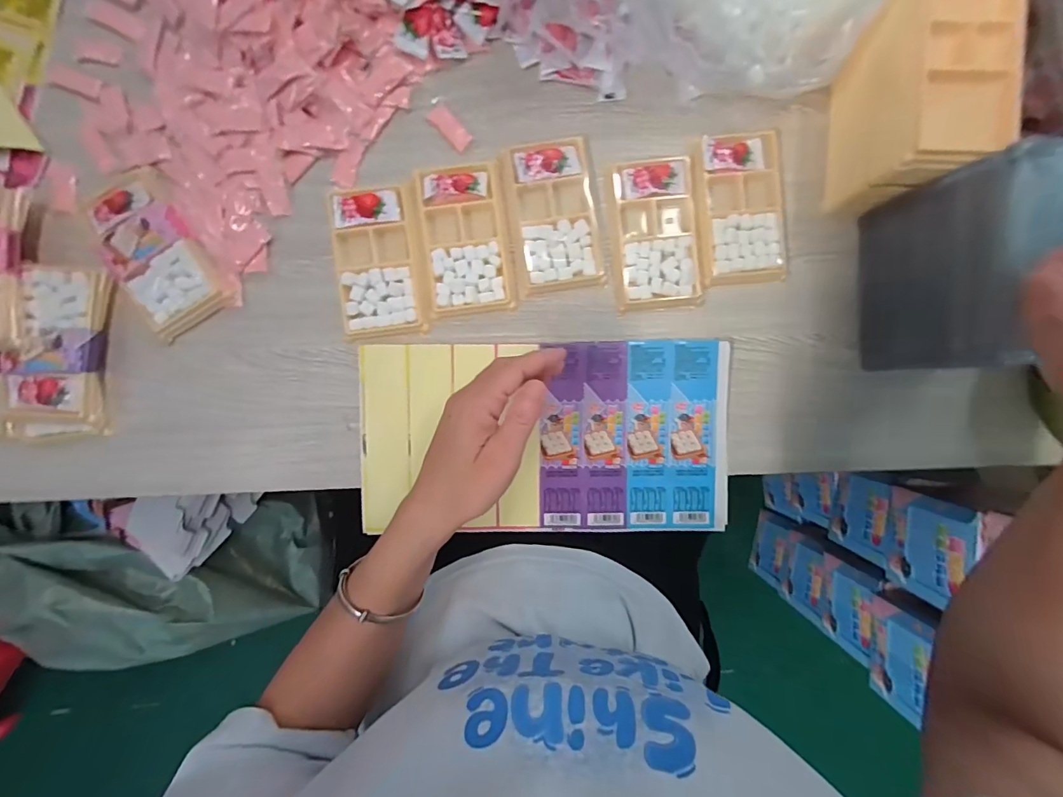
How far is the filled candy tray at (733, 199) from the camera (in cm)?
40.4
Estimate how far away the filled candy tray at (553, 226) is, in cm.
40.2
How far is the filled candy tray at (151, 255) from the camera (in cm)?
38.6
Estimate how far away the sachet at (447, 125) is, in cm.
40.4
